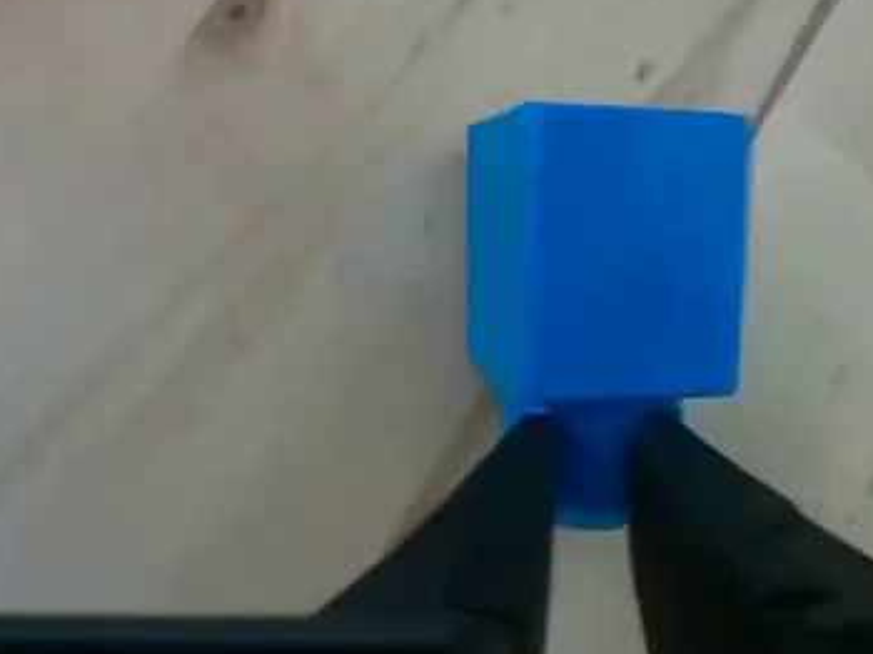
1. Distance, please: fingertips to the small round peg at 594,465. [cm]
The fingertips are 0.6 centimetres from the small round peg at 594,465.
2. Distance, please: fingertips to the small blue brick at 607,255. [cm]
The fingertips are 2.7 centimetres from the small blue brick at 607,255.
